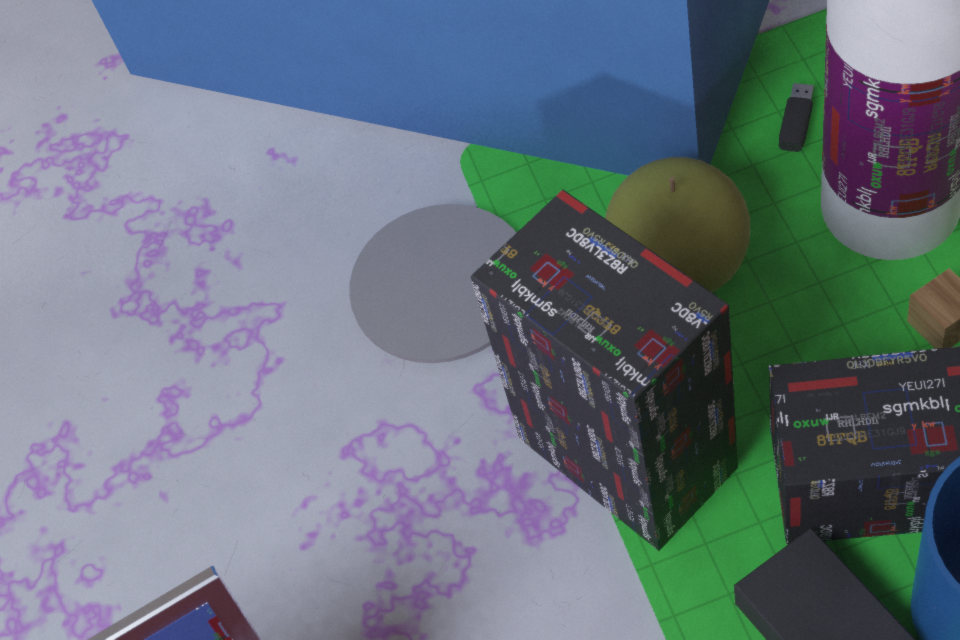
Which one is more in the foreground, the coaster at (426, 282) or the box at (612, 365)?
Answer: box
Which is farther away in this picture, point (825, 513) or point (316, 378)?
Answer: point (316, 378)
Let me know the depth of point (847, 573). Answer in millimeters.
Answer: 771
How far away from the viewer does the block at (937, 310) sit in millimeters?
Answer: 837
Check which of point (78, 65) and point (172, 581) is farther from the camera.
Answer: point (78, 65)
